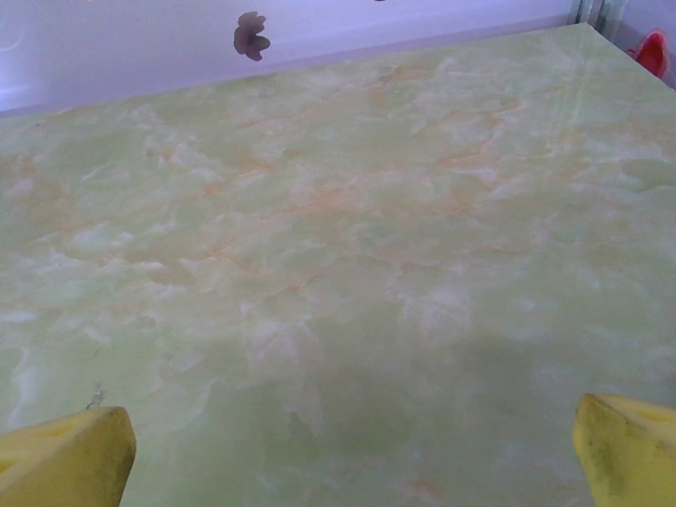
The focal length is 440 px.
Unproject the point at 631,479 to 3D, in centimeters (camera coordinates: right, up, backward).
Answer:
(5.1, -3.9, -7.6)

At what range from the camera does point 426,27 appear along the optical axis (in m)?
0.41

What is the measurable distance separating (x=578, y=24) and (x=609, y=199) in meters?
0.24

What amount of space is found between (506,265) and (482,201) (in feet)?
0.16

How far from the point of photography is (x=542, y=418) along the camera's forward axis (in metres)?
0.17

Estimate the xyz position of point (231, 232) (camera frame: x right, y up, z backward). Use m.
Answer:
(-0.062, 0.012, -0.257)

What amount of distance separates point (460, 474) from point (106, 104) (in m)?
0.40

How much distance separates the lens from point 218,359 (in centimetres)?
20.1

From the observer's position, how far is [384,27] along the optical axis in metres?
0.41

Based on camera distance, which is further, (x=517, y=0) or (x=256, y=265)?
(x=517, y=0)

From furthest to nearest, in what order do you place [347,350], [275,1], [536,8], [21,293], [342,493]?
[536,8] > [275,1] > [21,293] > [347,350] > [342,493]

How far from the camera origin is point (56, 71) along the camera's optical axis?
1.311ft

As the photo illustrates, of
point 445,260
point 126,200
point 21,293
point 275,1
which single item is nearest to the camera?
point 445,260

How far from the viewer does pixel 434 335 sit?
195 millimetres

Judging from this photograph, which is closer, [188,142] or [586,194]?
[586,194]

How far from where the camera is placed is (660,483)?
69 millimetres

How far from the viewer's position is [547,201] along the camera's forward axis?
24.2 cm

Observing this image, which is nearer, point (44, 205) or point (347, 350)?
point (347, 350)

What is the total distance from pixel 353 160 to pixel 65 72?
302mm

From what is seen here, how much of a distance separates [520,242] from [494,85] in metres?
0.16

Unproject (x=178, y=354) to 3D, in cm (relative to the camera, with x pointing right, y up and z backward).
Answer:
(-7.4, -4.7, -20.6)

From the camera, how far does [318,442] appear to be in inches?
6.71

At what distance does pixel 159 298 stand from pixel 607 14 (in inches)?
17.46
